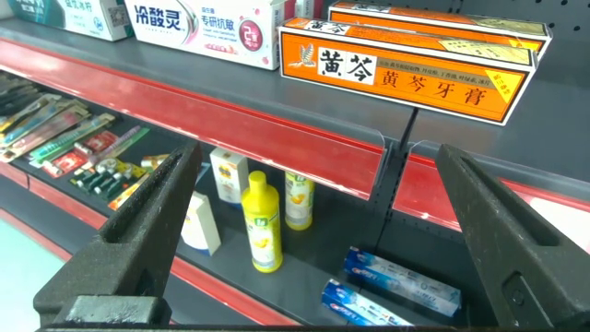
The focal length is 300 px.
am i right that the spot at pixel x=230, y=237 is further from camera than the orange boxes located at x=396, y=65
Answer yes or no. yes
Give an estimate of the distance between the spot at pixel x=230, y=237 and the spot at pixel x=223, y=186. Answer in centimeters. I'd say 11.1 centimeters.
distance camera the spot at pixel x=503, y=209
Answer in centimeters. About 9.2 centimeters.
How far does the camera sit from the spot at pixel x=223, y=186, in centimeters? Its depth is about 66.8 centimeters.
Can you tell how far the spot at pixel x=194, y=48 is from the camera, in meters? Maybe 0.334 meters.
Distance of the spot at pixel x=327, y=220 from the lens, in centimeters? The depth is 66.3 centimeters.
